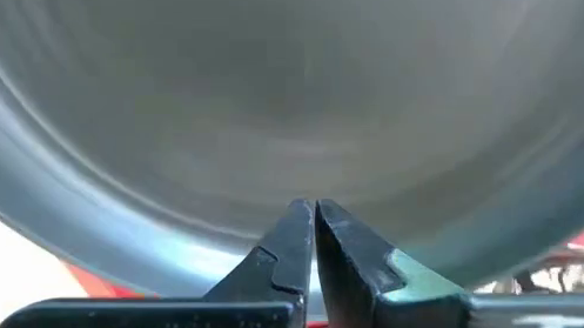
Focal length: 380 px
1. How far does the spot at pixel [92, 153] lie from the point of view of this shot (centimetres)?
15.8
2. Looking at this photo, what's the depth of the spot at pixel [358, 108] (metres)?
0.153
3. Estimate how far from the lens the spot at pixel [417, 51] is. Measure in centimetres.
14.5
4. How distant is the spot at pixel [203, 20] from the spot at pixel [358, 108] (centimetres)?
6.9
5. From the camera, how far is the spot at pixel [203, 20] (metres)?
0.143
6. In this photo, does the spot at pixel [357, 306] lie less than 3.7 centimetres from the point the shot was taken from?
No.
